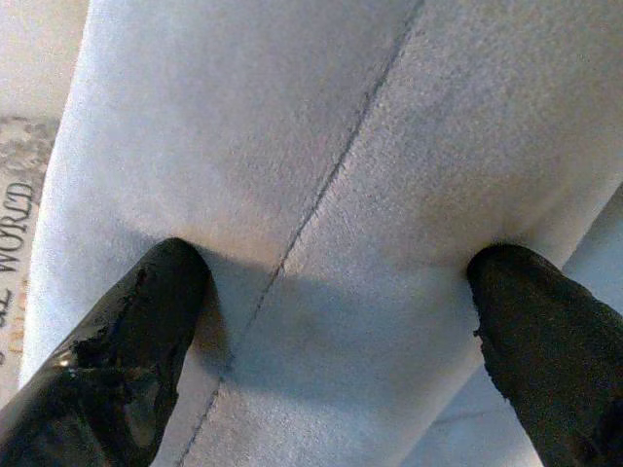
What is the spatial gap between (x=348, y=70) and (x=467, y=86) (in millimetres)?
21

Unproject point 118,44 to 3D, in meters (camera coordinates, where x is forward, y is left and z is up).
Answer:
(0.083, 0.041, 0.039)

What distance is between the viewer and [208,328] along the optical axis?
0.316ft

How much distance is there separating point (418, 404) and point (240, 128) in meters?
0.087

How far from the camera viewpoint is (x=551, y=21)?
0.064 meters

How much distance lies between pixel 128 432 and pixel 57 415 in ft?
0.038

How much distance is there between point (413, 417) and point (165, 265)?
8.0 centimetres

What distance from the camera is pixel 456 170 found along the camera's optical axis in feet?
0.248

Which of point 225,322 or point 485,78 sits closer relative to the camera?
point 485,78

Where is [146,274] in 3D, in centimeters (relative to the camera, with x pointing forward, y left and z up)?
(7.6, 3.2, -0.9)

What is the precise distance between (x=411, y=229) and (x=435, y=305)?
24 mm

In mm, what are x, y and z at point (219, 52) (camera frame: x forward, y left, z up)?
(74, 17, 33)

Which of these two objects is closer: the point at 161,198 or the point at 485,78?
the point at 485,78

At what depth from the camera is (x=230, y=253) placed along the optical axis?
0.291 ft

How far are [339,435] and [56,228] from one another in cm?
9.4

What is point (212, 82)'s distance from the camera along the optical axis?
7.6cm

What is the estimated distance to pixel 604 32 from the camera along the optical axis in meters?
0.065

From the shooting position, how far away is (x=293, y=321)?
9.3cm

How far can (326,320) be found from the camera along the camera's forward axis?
0.305ft

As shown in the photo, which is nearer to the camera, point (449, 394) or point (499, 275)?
point (499, 275)

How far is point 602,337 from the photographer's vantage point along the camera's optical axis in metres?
0.063
